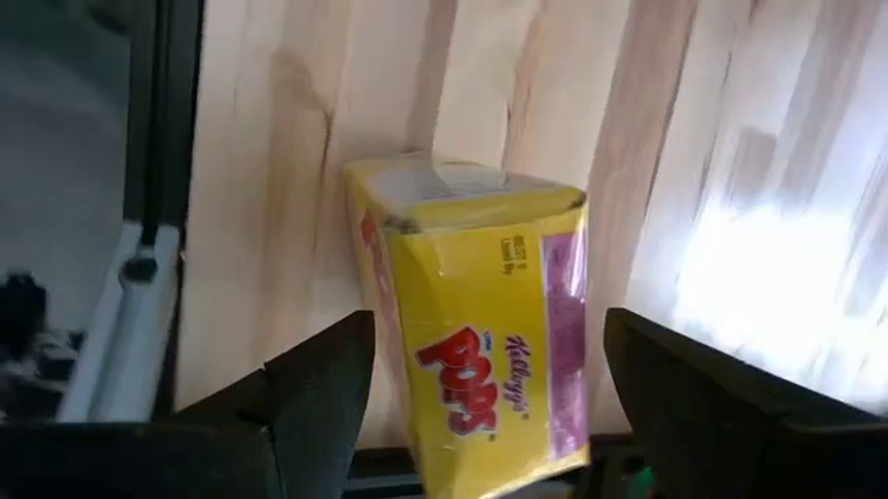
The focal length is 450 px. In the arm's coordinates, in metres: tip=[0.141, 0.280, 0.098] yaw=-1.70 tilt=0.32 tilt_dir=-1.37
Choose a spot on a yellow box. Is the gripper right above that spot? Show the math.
Yellow box: at (469, 234)
Where the gripper would land: (494, 326)
Offset right in the picture ≈ -0.008 m
Offset up in the picture ≈ 0.024 m
Picture right, in the arm's axes = (cos(yaw), sin(yaw)) = (cos(-1.70), sin(-1.70)) = (-0.129, -0.992)
Picture up, in the arm's axes = (-sin(yaw), cos(yaw)) = (0.992, -0.129)
Move = offset right × picture right + offset up × picture up = -0.008 × (-0.129, -0.992) + 0.024 × (0.992, -0.129) = (0.025, 0.005) m
New position = tip + move = (0.141, 0.280) + (0.025, 0.005) = (0.166, 0.285) m
Distance to move = √(0.025² + 0.005²) = 0.025 m
Lined up (within 0.02 m)? 0.025 ≥ 0.02, so no
